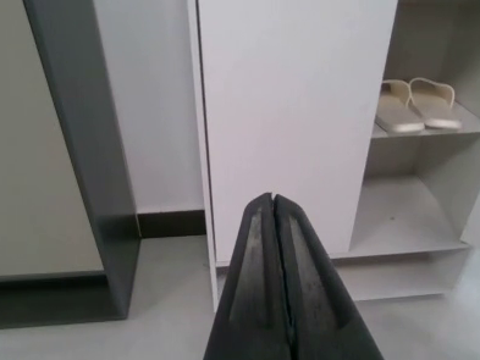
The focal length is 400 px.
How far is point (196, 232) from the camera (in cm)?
87.1
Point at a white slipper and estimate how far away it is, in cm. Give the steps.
Location: (432, 95)
Endpoints: (410, 103), (453, 103)
Apparent size = 453 - 410 = 43 px
Real size: about 6.6 cm
Depth = focal length * real size / apparent size = 400 * 6.6 / 43 = 61.4 cm
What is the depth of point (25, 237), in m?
0.56
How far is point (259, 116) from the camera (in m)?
0.49
